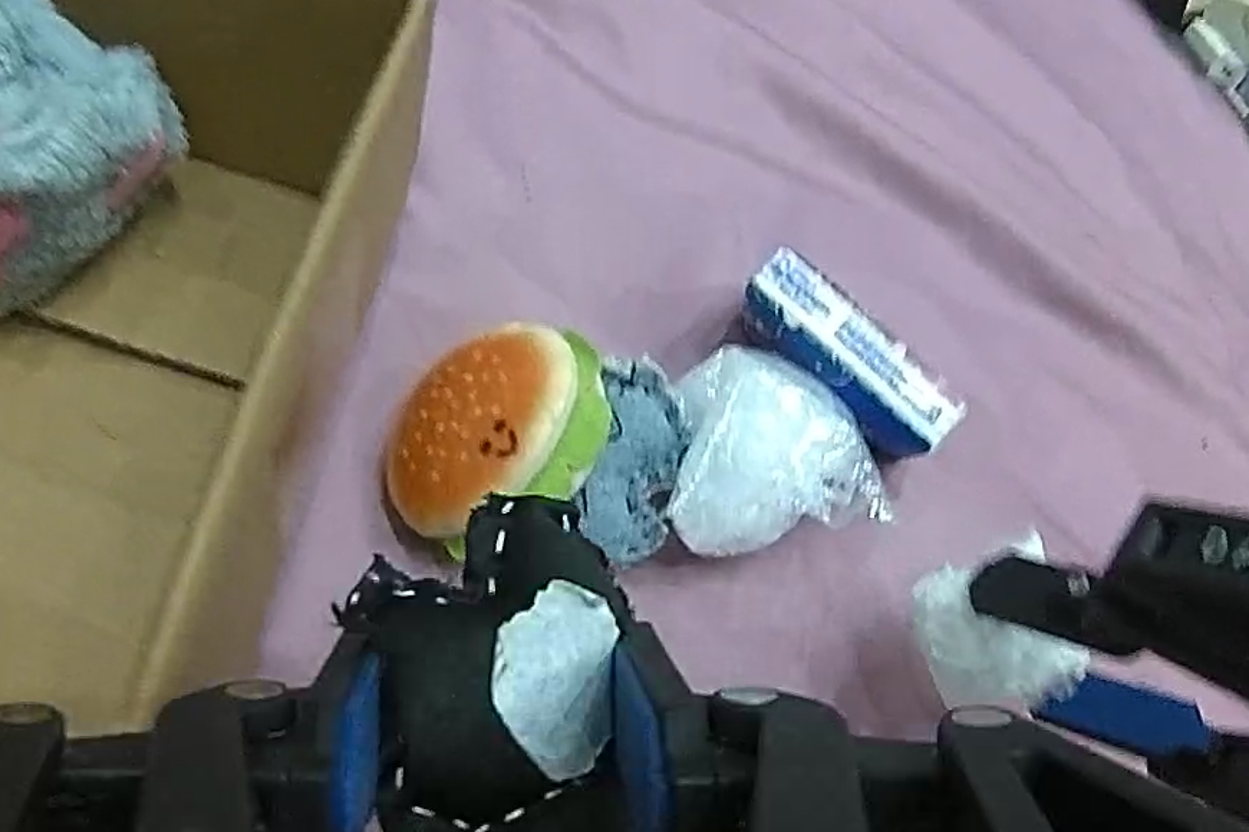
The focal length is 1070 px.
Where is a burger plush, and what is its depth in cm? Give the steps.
Pixel: (511, 416)
Edges: (387, 487), (603, 376)
Apparent span = sqrt((603 - 387)^2 + (487 - 376)^2) = 243 px
Real span: about 5.8 cm
Depth = focal length * real span / apparent span = 1070 * 5.8 / 243 = 25.5 cm
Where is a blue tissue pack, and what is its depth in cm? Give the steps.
Pixel: (798, 313)
Edges: (752, 276), (938, 443)
Apparent span = sqrt((938 - 752)^2 + (443 - 276)^2) = 250 px
Real span: about 6.9 cm
Depth = focal length * real span / apparent span = 1070 * 6.9 / 250 = 29.5 cm
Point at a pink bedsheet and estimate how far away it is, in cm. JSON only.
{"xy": [686, 73], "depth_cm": 37.4}
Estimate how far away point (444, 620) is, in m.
0.136
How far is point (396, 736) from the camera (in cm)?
12.9
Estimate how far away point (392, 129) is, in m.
0.231
